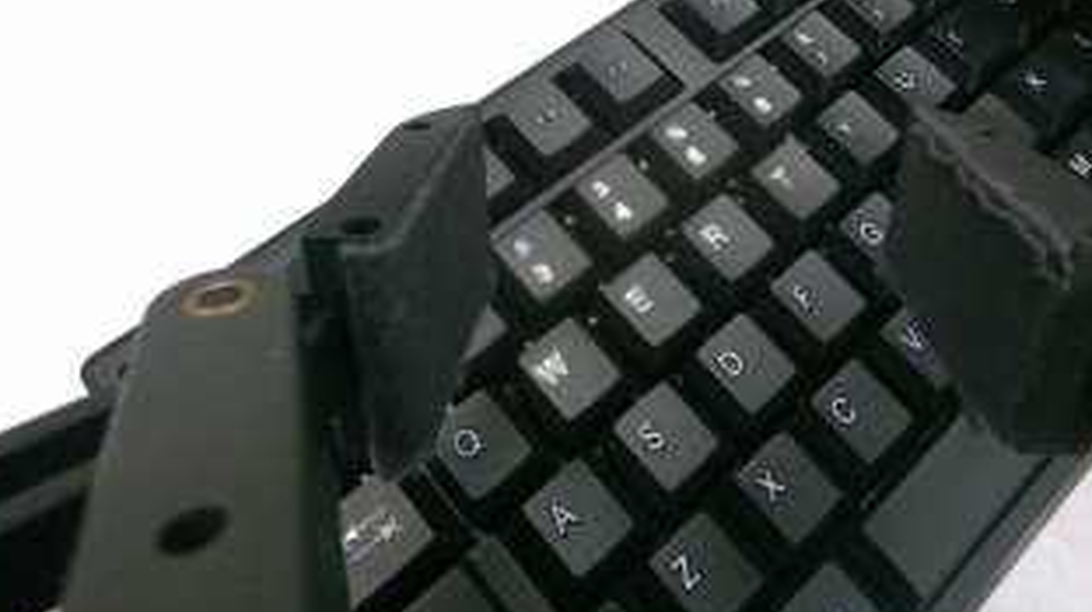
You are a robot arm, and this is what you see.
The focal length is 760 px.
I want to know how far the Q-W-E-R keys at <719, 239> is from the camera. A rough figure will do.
14 cm.

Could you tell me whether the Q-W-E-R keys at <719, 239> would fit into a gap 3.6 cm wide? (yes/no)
Yes.

